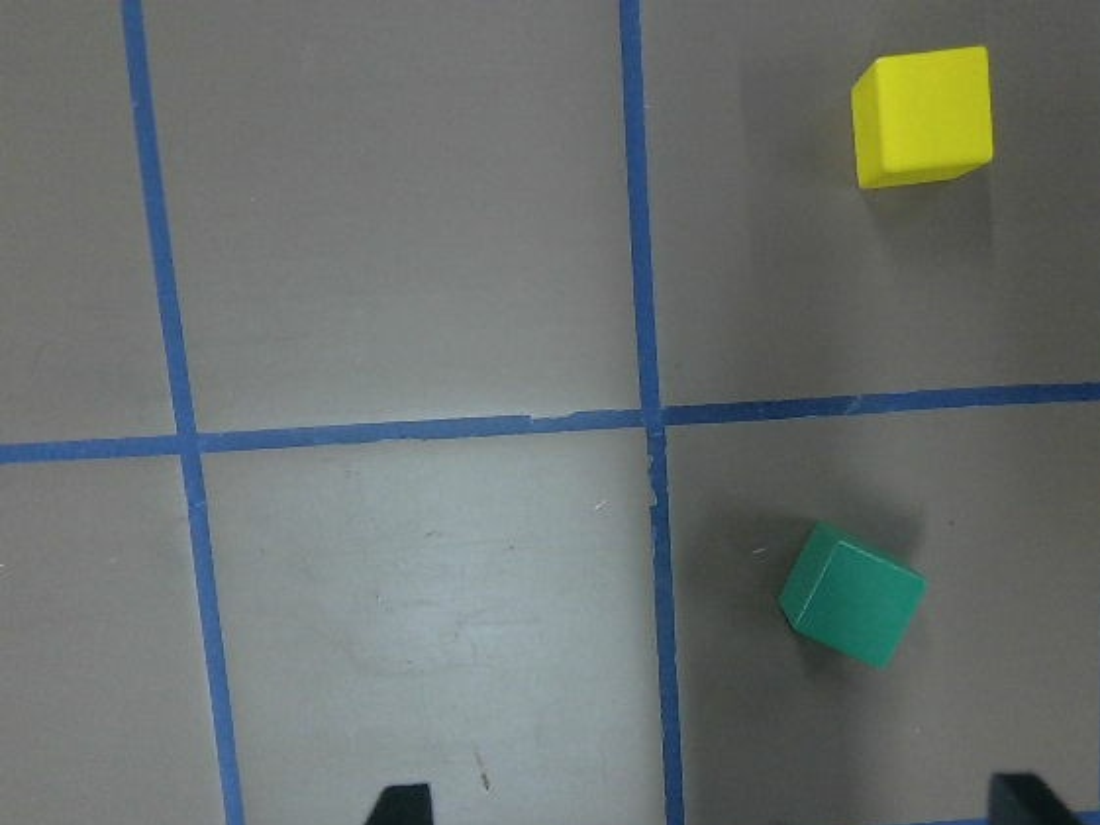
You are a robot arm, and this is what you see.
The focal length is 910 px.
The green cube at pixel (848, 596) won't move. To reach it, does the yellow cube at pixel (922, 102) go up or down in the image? Down
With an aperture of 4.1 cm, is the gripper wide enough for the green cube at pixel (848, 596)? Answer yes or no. No
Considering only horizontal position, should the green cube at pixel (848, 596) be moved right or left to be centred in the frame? Left
